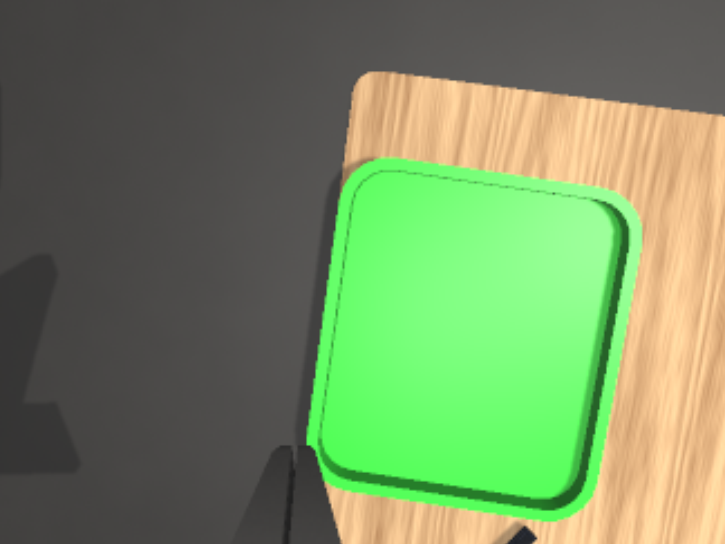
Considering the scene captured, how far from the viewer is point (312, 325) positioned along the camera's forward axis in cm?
38.8

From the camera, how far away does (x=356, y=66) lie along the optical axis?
1.232 feet

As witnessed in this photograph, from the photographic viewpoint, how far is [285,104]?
37.9cm

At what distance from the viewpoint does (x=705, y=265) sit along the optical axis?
373 mm

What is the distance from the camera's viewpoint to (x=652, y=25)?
36.5cm

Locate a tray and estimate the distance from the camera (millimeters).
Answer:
(473, 336), 380 millimeters
